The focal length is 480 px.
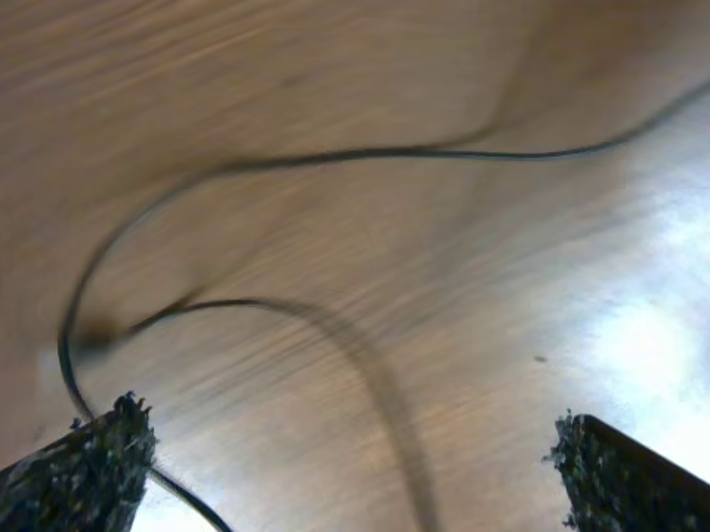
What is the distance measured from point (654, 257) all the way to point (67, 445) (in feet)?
0.989

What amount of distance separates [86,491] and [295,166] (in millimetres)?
183

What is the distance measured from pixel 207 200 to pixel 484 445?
0.728 feet

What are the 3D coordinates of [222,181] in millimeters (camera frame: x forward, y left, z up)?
(235, 64, 41)

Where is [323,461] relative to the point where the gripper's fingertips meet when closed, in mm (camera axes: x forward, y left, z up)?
(195, 20, -85)

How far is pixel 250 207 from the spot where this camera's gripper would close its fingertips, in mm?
167

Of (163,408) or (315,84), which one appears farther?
(163,408)

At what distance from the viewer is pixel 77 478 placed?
0.072m

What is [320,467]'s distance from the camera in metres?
0.291

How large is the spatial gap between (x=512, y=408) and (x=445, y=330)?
0.073 m

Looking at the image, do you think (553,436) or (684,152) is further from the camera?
(553,436)

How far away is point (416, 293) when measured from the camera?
265 mm

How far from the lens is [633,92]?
0.246m

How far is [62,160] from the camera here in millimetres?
224

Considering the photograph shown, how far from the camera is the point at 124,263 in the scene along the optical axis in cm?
24.1

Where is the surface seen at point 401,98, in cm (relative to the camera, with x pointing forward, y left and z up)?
(23.4, -2.3, 8.2)

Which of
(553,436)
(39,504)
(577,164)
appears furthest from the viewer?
(553,436)

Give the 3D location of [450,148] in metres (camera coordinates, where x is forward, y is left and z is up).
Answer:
(0.244, -0.049, 0.060)

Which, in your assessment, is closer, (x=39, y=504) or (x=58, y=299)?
(x=39, y=504)

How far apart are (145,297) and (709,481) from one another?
399 mm

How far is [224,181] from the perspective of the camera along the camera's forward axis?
235 mm

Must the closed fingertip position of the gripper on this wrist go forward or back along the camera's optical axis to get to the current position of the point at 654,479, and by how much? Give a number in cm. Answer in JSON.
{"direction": "back", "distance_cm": 2.6}

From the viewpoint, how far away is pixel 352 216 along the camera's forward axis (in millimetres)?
248

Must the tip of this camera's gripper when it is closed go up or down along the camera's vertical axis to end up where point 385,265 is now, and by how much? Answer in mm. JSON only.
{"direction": "up", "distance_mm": 34}

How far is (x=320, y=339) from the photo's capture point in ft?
0.872

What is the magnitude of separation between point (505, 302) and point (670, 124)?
5.15 inches

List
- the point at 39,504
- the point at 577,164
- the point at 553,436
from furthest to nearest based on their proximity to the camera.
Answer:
the point at 553,436
the point at 577,164
the point at 39,504
